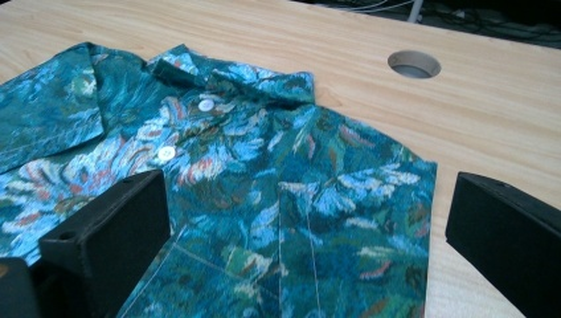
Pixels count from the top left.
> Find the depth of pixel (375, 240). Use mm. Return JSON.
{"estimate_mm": 156}
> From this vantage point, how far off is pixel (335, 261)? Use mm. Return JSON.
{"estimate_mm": 155}
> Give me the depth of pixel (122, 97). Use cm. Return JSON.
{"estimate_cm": 26.0}
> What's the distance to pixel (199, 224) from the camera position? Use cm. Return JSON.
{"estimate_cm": 17.6}
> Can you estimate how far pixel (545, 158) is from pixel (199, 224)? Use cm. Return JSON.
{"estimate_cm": 24.4}
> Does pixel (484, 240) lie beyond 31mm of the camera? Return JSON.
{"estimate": true}
